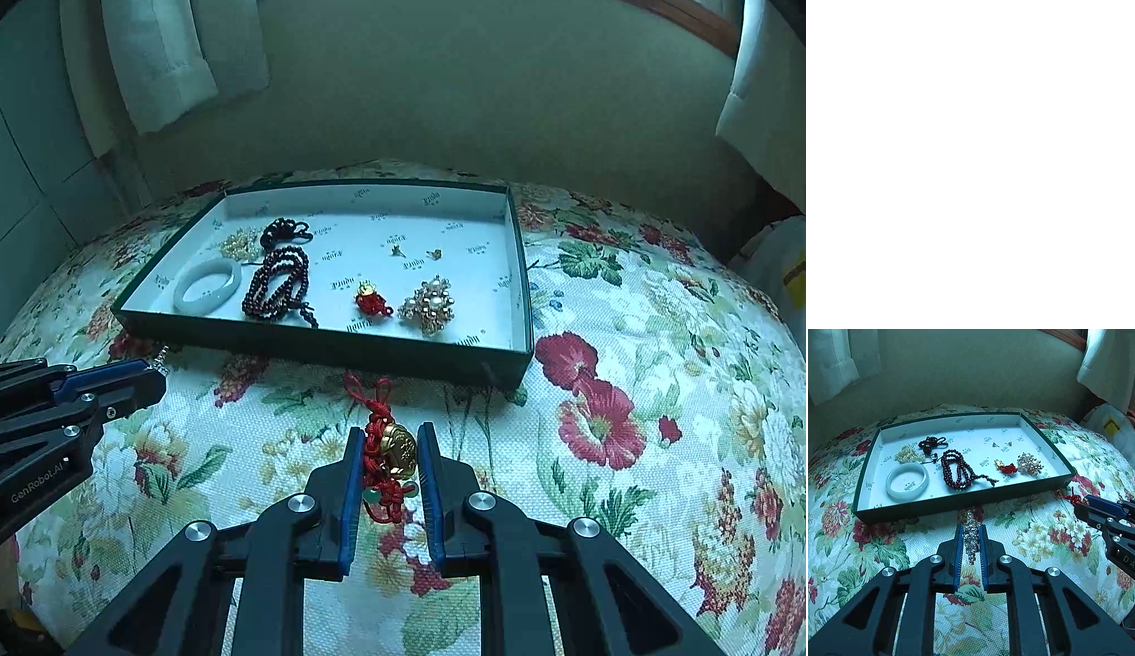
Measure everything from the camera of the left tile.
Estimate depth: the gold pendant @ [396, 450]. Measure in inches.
4.4 in.
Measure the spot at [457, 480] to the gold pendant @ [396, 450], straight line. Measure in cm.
3.3 cm.
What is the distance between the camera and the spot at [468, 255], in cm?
28.5 cm.
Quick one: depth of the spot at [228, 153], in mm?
539 mm.
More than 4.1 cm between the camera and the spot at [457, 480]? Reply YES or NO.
YES.
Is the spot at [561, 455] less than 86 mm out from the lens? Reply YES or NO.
NO.
